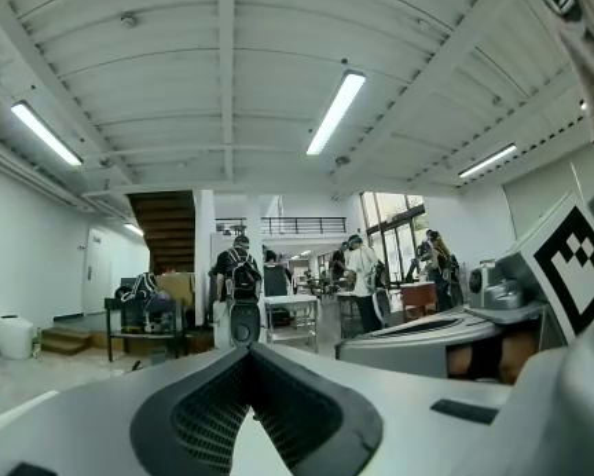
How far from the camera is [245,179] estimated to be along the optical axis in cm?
334.1

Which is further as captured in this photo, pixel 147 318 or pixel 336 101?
pixel 147 318

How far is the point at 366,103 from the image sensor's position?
2.21 metres

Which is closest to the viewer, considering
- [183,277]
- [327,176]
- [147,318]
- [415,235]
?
[147,318]

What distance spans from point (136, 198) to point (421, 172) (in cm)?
575.7

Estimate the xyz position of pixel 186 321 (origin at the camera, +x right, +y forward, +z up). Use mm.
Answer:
(-1716, 2838, -1347)

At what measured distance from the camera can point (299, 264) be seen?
18.828 feet

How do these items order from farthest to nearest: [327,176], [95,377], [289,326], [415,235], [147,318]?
[415,235], [327,176], [289,326], [147,318], [95,377]

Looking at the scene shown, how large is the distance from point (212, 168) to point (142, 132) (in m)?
1.29

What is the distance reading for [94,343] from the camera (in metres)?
2.01

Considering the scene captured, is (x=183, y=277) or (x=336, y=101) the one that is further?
(x=183, y=277)

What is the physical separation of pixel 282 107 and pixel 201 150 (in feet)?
4.31

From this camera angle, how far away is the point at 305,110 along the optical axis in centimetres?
223.1

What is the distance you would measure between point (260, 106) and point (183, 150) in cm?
131.4

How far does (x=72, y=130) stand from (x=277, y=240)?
480.2cm

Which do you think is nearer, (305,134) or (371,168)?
(305,134)

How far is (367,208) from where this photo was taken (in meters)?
6.68

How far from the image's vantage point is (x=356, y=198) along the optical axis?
6369 millimetres

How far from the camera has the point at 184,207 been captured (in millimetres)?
3676

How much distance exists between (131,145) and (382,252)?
6.83 metres

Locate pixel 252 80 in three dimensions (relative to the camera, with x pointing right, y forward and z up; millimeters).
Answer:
(-370, 1701, 1537)

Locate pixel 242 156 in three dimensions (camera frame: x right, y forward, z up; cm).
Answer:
(-79.2, 295.0, 125.7)

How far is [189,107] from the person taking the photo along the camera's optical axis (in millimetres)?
1836
